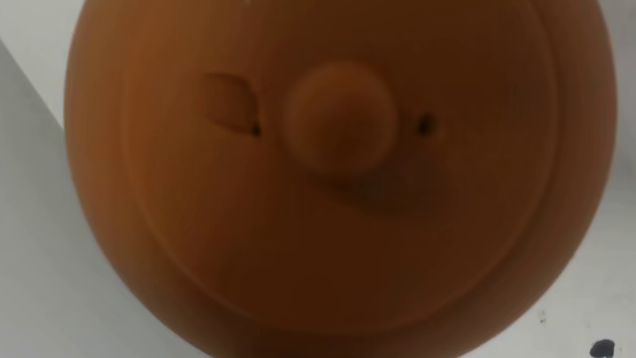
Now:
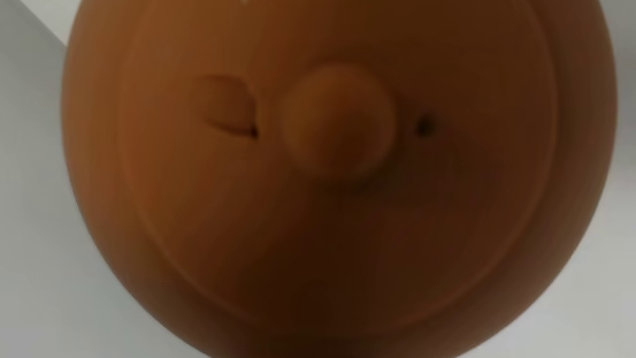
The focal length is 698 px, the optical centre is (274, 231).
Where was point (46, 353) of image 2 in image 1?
out of view
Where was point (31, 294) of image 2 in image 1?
out of view
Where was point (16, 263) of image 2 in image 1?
out of view
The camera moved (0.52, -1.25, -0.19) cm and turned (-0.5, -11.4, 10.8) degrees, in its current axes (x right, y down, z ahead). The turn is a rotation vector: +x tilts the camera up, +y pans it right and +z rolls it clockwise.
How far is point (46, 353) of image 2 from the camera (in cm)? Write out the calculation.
In image 1: out of view, so can't triangulate
Estimated depth ~ 39.1 cm
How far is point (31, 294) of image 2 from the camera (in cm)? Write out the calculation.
In image 1: out of view, so can't triangulate
Estimated depth ~ 38.8 cm
